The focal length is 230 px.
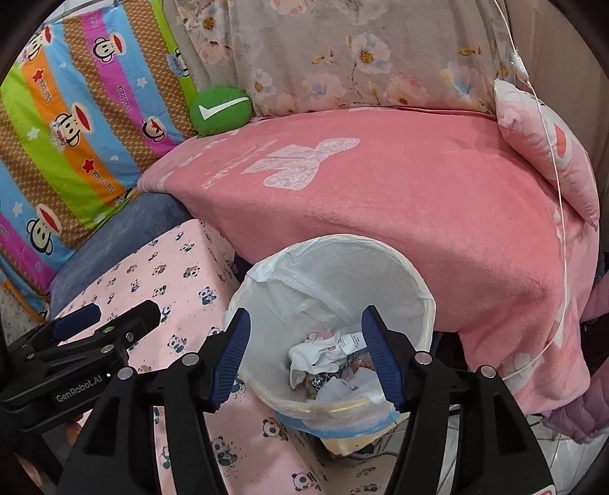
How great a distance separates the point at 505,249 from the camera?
0.23 meters

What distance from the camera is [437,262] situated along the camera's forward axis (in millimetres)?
278

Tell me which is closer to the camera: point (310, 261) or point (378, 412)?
point (378, 412)

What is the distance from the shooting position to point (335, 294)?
40.5cm

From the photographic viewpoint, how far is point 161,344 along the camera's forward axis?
0.921 ft

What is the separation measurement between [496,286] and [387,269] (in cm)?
15.9

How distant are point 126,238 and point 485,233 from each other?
952 mm

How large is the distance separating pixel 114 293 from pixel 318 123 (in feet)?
2.60

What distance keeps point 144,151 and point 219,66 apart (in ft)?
1.95

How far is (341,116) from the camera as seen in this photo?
2.415 feet

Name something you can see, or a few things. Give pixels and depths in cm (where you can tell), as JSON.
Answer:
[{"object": "thin white cord", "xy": [560, 190]}, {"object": "white-lined trash bin", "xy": [335, 274], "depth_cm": 37.9}, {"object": "panda-print cloth", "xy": [171, 267], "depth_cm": 40.8}, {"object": "small pink pillow", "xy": [544, 145]}, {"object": "pink blanket", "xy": [381, 209], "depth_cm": 32.7}]

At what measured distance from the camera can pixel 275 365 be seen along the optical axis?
351 mm

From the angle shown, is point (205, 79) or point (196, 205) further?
point (205, 79)

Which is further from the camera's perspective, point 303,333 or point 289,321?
point 303,333

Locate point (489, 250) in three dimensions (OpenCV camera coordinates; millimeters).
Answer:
(234, -8, 234)

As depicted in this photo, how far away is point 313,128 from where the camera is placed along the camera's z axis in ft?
2.28

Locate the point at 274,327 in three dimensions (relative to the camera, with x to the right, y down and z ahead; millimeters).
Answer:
(-51, 113, 365)

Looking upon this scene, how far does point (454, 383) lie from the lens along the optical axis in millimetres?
63
